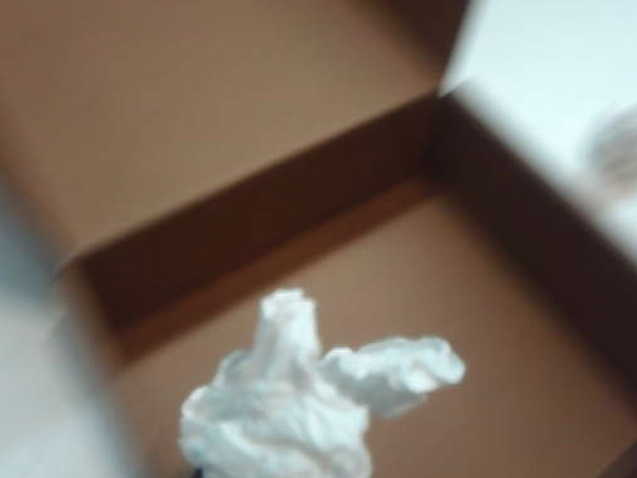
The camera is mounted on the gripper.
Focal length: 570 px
What's the depth of the spot at pixel (606,164) in this frame? Answer in a sentence.
The spot at pixel (606,164) sits 35.0 centimetres from the camera.
Find the depth of the spot at pixel (461,435). Answer in a sentence.
The distance from the camera to the spot at pixel (461,435) comes out to 25.3 centimetres.
Give me the range from the camera to the spot at pixel (187,315). Answer in a sentence.
The camera sees the spot at pixel (187,315) at a depth of 27.1 centimetres.
What is the distance between the spot at pixel (187,315) and the spot at pixel (606,164), measured point to point? Answer in a sentence.
The direct distance between the spot at pixel (187,315) and the spot at pixel (606,164) works out to 26.0 centimetres.
